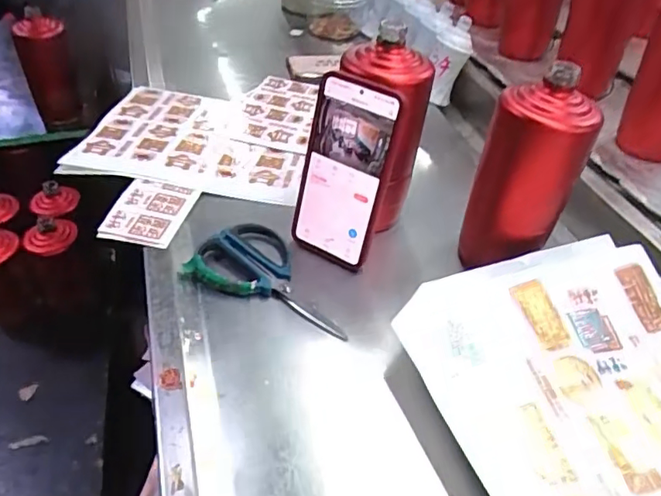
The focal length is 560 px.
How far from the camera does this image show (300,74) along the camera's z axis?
896 millimetres

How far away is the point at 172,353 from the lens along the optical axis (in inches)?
17.42

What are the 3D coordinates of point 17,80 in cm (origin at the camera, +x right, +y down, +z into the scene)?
(-63.2, -33.6, 113.8)

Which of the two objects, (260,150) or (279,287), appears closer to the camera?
(279,287)

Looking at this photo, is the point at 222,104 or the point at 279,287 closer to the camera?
the point at 279,287

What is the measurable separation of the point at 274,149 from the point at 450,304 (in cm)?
34.1

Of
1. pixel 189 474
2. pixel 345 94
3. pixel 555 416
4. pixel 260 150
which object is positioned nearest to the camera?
pixel 189 474

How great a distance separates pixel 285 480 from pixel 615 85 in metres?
0.744

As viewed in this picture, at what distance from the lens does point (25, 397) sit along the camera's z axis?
850mm

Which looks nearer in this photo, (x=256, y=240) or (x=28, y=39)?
(x=256, y=240)

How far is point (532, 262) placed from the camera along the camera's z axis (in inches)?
19.81

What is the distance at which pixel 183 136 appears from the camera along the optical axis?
704 mm

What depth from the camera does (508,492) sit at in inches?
14.68

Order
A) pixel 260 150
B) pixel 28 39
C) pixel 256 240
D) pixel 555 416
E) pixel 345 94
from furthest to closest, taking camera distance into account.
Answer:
pixel 28 39, pixel 260 150, pixel 256 240, pixel 345 94, pixel 555 416

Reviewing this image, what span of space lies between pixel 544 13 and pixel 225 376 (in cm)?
77.3

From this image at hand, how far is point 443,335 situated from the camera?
0.447 meters

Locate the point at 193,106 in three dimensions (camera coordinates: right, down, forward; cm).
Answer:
(-18.3, -18.9, 75.5)

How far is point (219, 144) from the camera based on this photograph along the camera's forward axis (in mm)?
694

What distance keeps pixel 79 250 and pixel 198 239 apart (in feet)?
1.606

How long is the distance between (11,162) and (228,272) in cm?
75.5

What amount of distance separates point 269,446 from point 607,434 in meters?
0.245

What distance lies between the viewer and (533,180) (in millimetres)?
499

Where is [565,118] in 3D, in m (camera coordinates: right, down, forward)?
(0.196, -0.108, 0.470)
